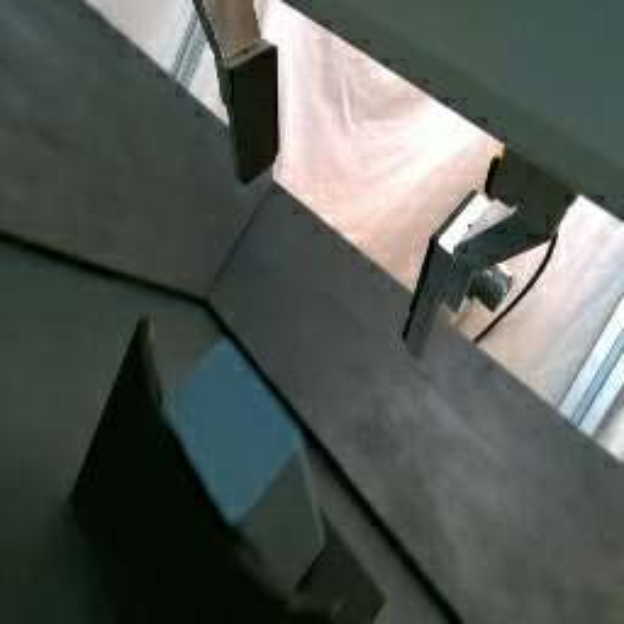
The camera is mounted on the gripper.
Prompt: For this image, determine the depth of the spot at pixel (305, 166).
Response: Around 0.724 m.

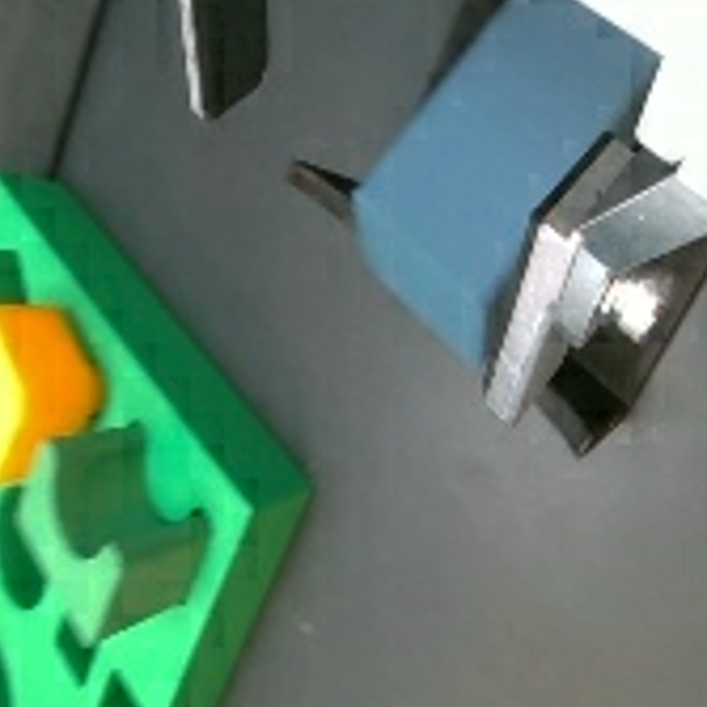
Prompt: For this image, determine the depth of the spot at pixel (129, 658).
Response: Around 0.315 m.

